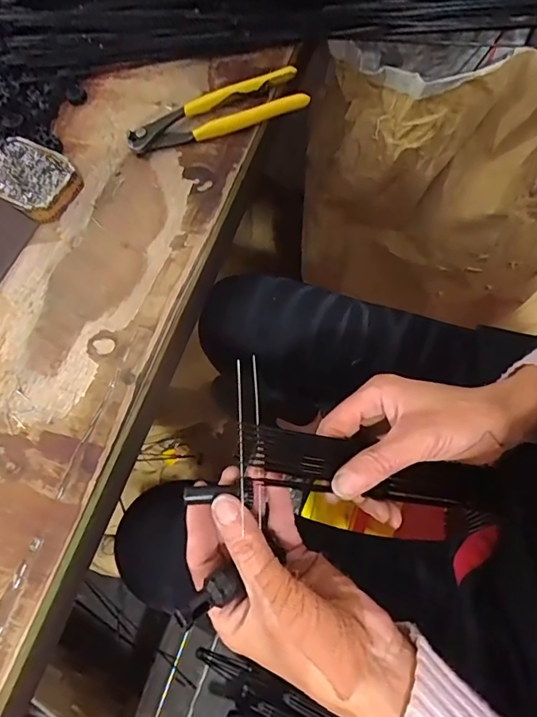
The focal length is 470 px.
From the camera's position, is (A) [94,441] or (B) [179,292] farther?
(B) [179,292]

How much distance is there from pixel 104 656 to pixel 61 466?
2.487 ft

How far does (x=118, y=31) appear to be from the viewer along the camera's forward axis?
45.8 centimetres

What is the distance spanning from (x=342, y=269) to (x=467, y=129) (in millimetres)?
294

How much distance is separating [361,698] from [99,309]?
31.4 centimetres

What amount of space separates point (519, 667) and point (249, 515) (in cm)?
26.0

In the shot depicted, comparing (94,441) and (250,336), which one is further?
(250,336)

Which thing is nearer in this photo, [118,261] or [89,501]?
[89,501]

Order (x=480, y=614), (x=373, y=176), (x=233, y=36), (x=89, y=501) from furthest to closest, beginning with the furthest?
(x=373, y=176), (x=233, y=36), (x=480, y=614), (x=89, y=501)

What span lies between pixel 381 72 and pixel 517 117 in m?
0.139

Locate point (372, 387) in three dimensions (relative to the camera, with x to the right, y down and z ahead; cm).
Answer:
(6.7, 1.9, 30.3)

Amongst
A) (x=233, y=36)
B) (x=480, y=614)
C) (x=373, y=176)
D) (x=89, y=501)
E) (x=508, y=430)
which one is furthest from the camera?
(x=373, y=176)

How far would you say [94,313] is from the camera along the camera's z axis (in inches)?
14.97

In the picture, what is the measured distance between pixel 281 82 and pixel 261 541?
396 mm

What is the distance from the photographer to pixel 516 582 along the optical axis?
357 millimetres

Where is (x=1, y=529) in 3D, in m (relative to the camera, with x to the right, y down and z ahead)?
(-0.184, 0.118, 0.324)

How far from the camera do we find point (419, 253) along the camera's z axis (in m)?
0.647

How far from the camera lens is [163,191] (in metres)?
0.417

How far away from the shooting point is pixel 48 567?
0.313 meters

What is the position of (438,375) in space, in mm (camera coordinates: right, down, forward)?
(156, 16, 428)

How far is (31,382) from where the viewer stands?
36.3cm

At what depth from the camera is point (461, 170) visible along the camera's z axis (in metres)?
0.518

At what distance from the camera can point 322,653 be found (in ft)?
0.750
